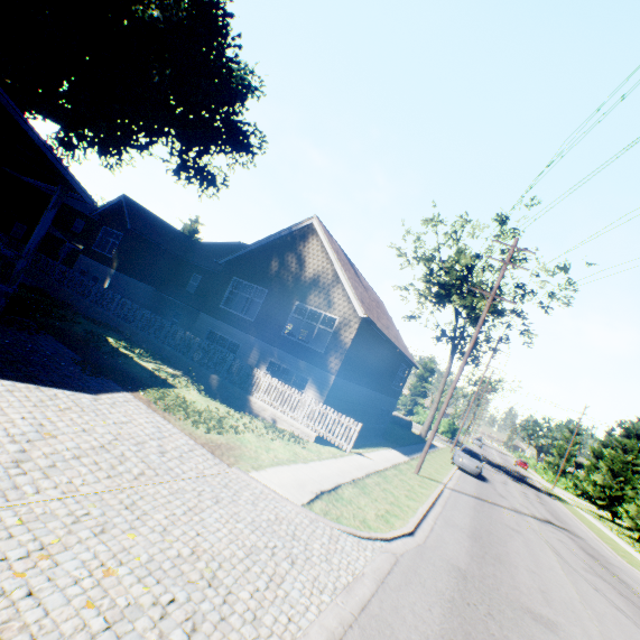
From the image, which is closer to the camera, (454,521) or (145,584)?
(145,584)

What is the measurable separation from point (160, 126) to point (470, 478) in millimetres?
38024

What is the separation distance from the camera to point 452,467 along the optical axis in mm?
23121

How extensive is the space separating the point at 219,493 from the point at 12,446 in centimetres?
318

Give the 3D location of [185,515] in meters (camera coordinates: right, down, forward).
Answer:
(-2.02, 2.95, 5.34)

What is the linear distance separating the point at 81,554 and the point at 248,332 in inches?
685

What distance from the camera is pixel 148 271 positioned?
2995cm

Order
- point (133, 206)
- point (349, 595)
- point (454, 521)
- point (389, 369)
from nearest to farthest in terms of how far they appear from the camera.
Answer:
1. point (349, 595)
2. point (454, 521)
3. point (389, 369)
4. point (133, 206)

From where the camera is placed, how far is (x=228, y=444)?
924 cm

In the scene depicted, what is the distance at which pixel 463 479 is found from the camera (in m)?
21.4

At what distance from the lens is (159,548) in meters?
4.38

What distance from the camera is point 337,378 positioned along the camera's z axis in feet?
60.5

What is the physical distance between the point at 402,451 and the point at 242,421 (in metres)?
12.3

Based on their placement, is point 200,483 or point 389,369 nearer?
point 200,483

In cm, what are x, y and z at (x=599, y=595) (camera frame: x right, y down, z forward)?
(854, 846, 1049)

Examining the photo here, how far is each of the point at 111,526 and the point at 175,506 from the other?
3.72 feet

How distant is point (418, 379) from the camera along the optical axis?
5686 centimetres

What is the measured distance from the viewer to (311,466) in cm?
1013

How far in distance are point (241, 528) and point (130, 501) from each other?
170 centimetres

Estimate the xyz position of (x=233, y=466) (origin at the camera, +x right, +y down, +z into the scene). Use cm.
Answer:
(-192, 329, 792)

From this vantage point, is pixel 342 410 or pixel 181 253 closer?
pixel 342 410

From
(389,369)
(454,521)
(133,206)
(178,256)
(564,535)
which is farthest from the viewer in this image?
(178,256)

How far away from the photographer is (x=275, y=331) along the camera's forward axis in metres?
20.3
